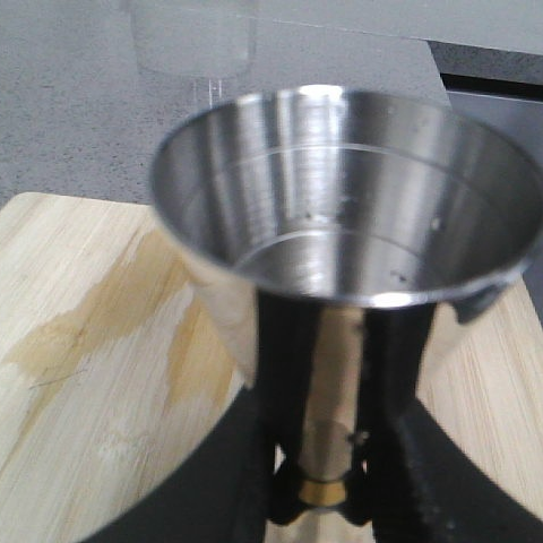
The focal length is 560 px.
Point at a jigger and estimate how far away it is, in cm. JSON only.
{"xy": [345, 225], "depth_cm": 11.3}
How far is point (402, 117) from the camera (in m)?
0.10
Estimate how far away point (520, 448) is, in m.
0.21
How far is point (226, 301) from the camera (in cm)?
6.4
